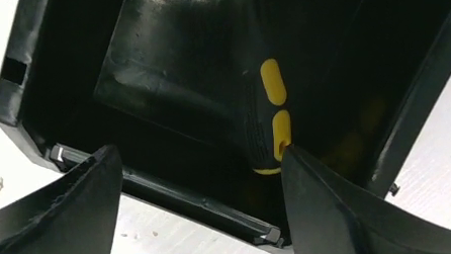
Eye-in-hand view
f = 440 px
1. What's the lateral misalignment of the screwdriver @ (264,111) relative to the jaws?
2.3 cm right
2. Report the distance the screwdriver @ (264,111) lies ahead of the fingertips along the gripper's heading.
2.2 cm
